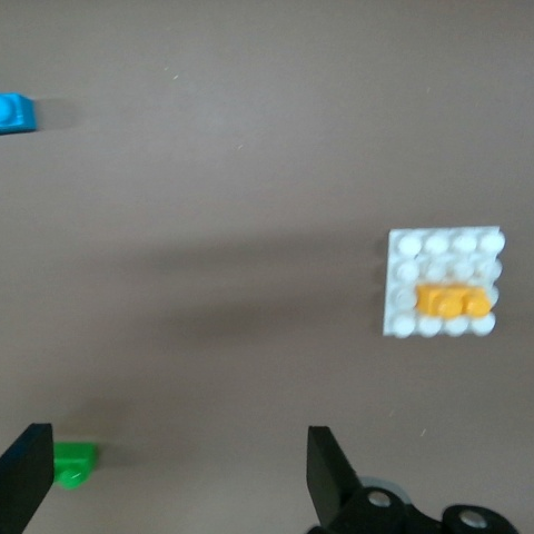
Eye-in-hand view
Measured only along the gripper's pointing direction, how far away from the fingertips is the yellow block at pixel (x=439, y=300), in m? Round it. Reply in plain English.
For the fingertips to be even with the yellow block at pixel (x=439, y=300), the arm must advance 0.31 m.
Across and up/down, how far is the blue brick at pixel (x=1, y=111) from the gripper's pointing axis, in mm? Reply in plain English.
In the tool frame, pointing the fingers straight at the blue brick at pixel (x=1, y=111) calls for a shift of 195 mm to the left and 197 mm up.
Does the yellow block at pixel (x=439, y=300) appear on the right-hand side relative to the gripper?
Yes.
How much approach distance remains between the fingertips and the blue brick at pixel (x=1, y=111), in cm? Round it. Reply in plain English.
Counting only the direction the gripper points, the blue brick at pixel (x=1, y=111) is ahead of the jaw tips by 28 cm.
